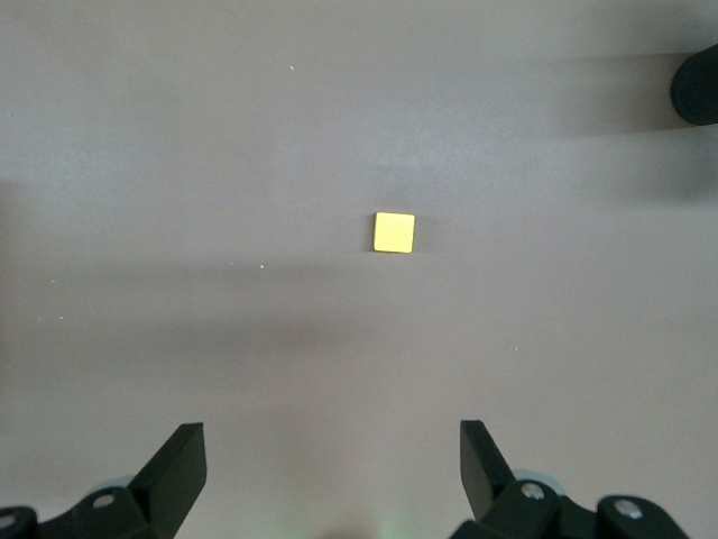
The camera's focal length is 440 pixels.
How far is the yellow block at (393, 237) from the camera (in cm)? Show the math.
Physical size: about 5.0 cm
Endpoints: (392, 252), (395, 214)
Size in the image = sqrt((395 - 392)^2 + (252 - 214)^2) = 38 px
Distance from the camera = focal length * physical size / size in the image = 440 * 5.0 / 38 = 57.9 cm
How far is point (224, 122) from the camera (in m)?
0.595
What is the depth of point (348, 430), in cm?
66.6
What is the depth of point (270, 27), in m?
0.576
